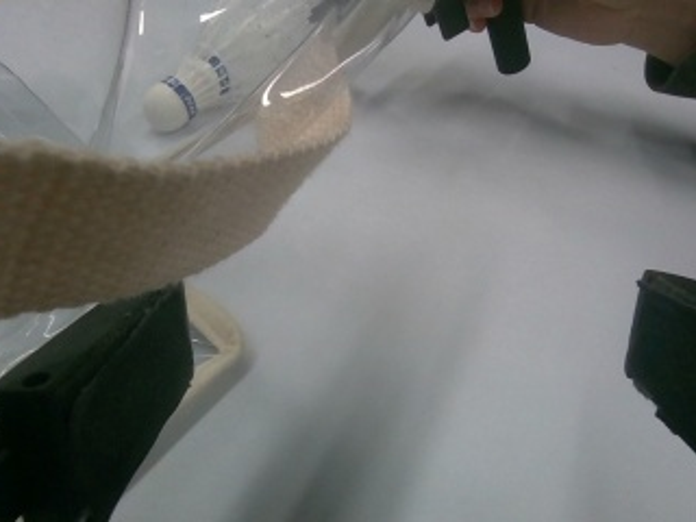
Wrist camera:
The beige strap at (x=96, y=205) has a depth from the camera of 4.8 centimeters.
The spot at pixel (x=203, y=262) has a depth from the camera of 7.2 centimeters.
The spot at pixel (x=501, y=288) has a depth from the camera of 21.2 centimeters.
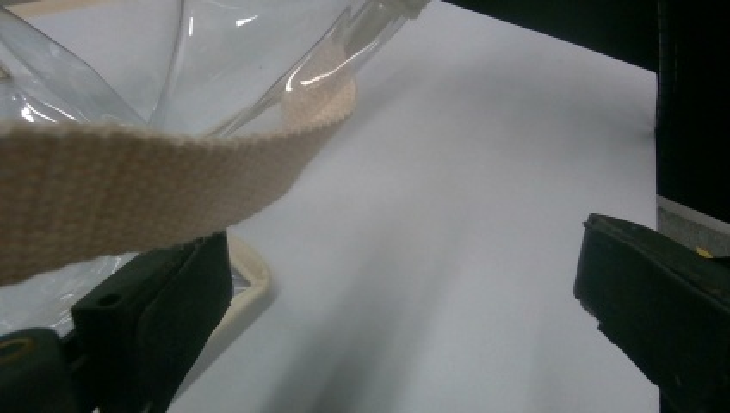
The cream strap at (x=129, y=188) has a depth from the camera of 4.7 centimeters.
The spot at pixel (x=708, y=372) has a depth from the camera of 6.1 centimeters.
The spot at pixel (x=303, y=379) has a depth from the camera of 14.3 centimeters.
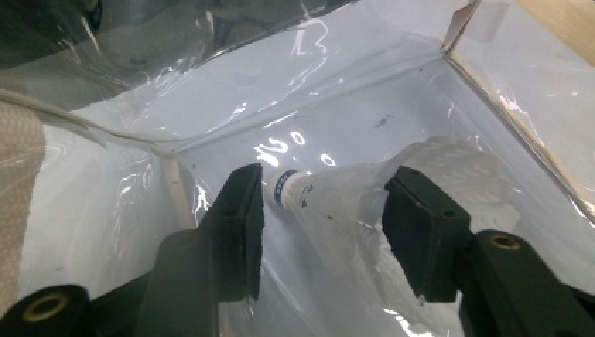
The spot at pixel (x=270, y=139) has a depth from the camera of 22.8 centimeters.
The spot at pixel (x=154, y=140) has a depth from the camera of 22.9 centimeters.
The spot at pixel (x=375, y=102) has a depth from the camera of 23.9 centimeters.
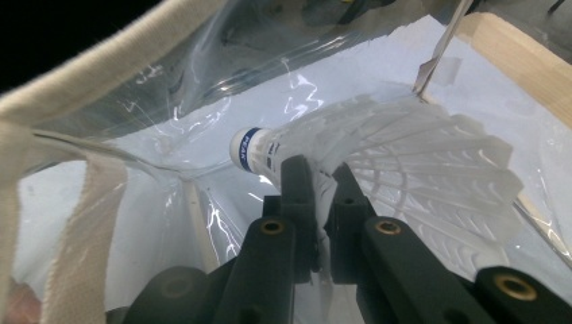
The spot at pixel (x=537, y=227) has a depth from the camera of 22.1 centimeters.
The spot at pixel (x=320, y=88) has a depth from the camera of 30.3 centimeters.
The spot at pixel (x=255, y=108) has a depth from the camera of 29.6 centimeters.
